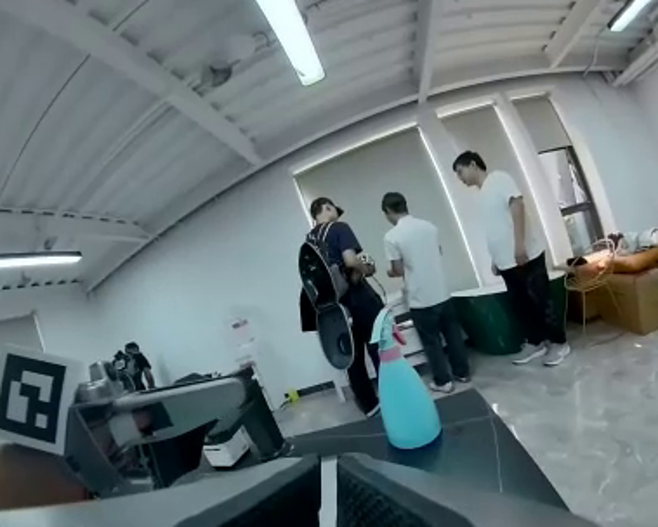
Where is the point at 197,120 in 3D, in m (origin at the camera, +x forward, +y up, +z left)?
(2.006, 1.228, 1.062)

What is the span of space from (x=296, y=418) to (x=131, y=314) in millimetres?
3106

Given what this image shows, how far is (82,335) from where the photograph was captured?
3.310 m

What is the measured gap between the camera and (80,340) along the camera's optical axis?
3245mm

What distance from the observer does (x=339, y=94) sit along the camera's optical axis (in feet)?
8.827

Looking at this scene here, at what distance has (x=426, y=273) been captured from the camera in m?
1.877

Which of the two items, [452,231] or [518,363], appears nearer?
[518,363]

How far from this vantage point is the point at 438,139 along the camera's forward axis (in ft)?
9.579

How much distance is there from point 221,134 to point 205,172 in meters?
0.868

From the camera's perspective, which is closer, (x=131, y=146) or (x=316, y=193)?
(x=131, y=146)

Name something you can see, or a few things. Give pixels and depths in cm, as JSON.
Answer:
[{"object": "teal bottle", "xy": [405, 394], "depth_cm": 33.9}]

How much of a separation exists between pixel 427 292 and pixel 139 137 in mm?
2758

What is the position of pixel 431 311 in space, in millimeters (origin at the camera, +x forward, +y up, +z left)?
(1889, -340, -777)

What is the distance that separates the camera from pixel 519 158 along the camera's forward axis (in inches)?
108.67

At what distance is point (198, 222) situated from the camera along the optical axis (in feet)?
11.015

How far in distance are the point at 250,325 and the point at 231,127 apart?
7.231 feet

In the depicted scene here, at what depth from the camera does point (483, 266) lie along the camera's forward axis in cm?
272.1

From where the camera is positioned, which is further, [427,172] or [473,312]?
[427,172]
